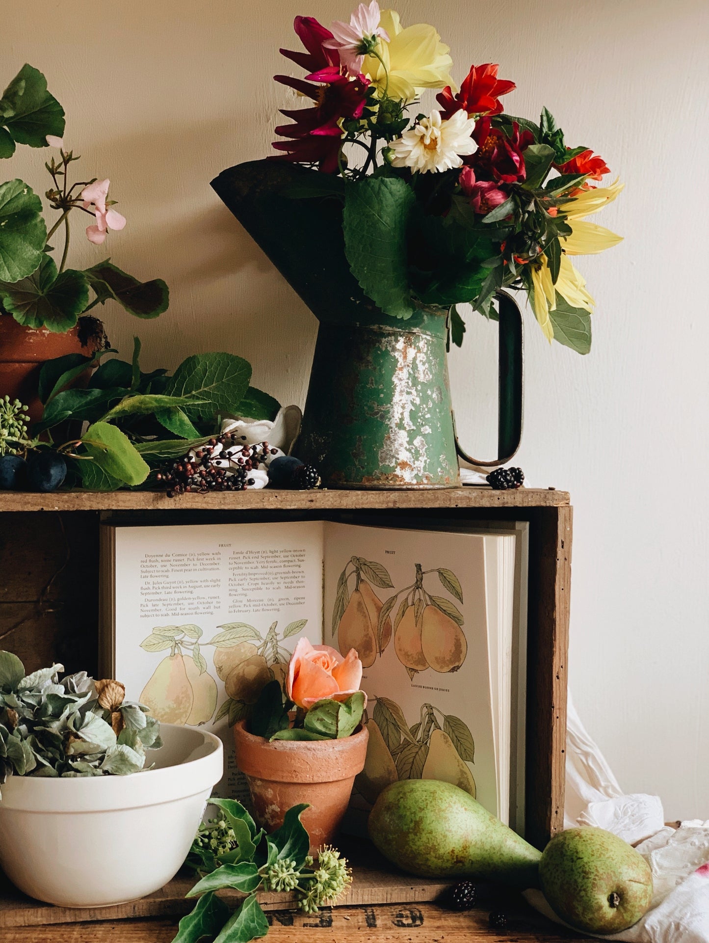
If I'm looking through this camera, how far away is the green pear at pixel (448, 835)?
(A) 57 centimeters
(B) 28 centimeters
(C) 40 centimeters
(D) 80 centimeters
(D)
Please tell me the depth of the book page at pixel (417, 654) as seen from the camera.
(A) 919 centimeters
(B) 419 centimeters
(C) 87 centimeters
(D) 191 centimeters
(C)
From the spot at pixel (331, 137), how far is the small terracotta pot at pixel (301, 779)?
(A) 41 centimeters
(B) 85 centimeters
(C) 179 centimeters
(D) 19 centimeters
(A)
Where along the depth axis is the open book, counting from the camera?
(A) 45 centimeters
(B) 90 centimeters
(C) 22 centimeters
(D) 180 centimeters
(B)
